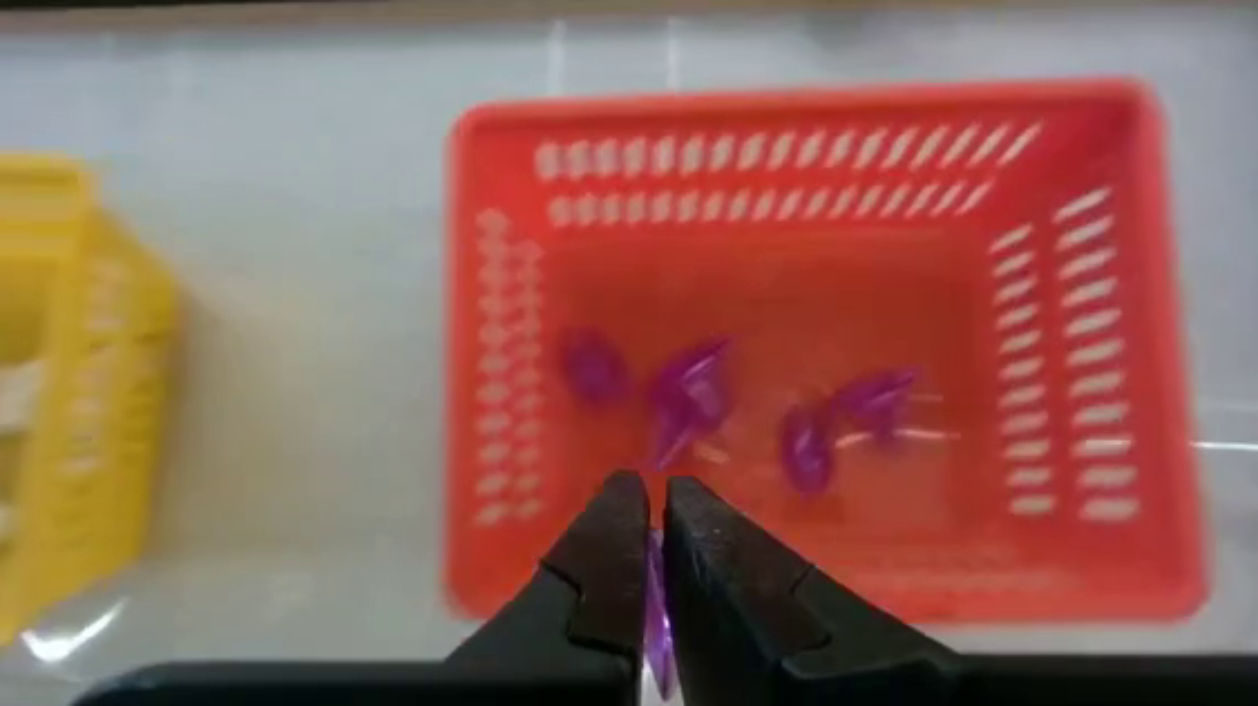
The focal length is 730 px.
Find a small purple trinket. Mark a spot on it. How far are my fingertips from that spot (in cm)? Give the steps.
Where the fingertips would meet: pixel (670, 515), depth ≈ 10.9 cm
Small purple trinket: pixel (595, 371), depth ≈ 20.7 cm
Forward = object depth - fingertip depth = 20.7 - 10.9 = 9.8 cm
Right of the fingertips ≈ -1.2 cm
Down from the fingertips ≈ -2.4 cm
Distance = sqrt(forward^2 + right^2 + down^2) = sqrt(9.8^2 + (-1.2)^2 + (-2.4)^2) = 10.2 cm
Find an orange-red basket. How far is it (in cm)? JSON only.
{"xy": [899, 226], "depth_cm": 20.6}
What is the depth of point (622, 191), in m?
0.19
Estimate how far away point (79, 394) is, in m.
0.17
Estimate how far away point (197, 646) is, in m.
0.21
